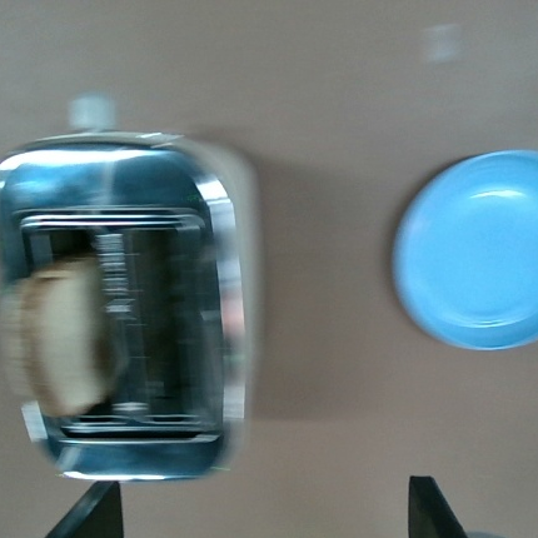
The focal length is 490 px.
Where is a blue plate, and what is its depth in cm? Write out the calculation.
Position in the image: (502, 243)
Edge pixels: (501, 152), (501, 348)
Size in the image = 348 − 152 = 196 px
Actual size ≈ 19.9 cm
Depth = focal length × actual size ÷ size in the image = 490 × 19.9 ÷ 196 = 49.8 cm
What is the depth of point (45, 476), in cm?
57.6
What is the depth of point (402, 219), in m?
0.48
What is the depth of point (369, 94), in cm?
44.8
